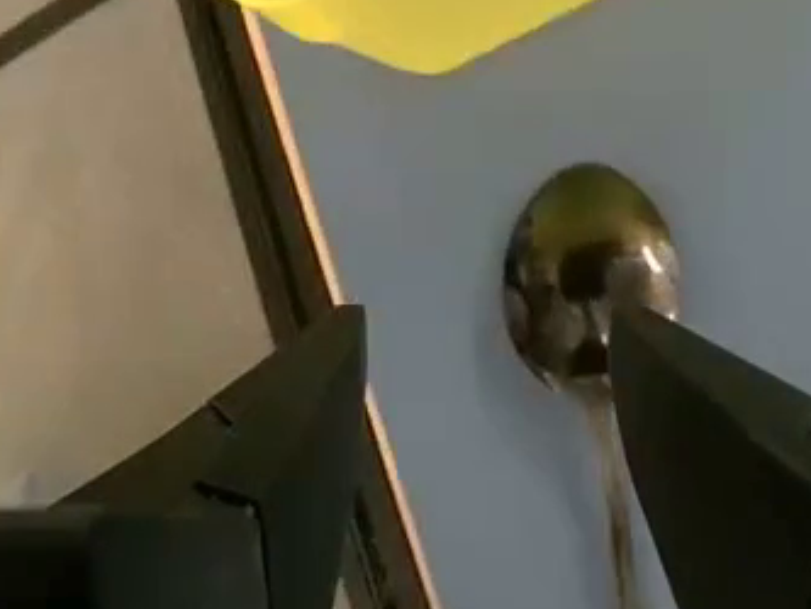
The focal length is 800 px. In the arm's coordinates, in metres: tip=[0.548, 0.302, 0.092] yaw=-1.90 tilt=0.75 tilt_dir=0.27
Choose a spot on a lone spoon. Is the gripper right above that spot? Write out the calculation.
Lone spoon: pixel (583, 288)
Going straight down, the gripper lands at: (632, 370)
Gap right in the picture ≈ -0.008 m
Gap up in the picture ≈ 0.016 m
Picture right, in the arm's axes = (cos(yaw), sin(yaw)) = (cos(-1.90), sin(-1.90)) = (-0.323, -0.946)
Picture up, in the arm's axes = (-sin(yaw), cos(yaw)) = (0.946, -0.323)
Move = gap right × picture right + gap up × picture up = -0.008 × (-0.323, -0.946) + 0.016 × (0.946, -0.323) = (0.018, 0.002) m
Goal = tip + move = (0.548, 0.302) + (0.018, 0.002) = (0.566, 0.304) m
Distance to move = √(0.018² + 0.002²) = 0.018 m
Lined up (within 0.02 m)? 0.018 < 0.02, so yes
